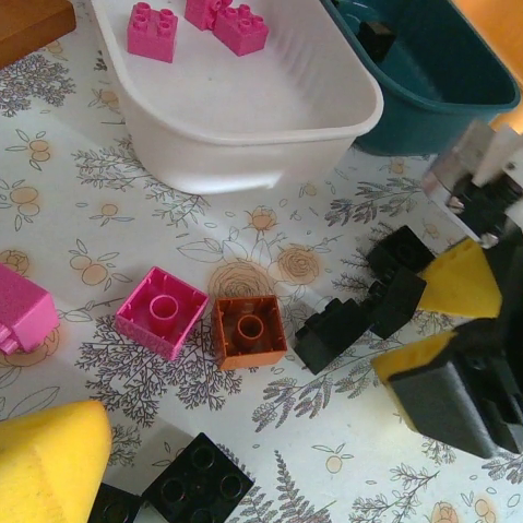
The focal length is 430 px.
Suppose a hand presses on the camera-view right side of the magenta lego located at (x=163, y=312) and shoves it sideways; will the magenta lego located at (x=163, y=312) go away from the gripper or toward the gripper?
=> away from the gripper
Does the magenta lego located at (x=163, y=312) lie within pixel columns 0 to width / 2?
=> yes
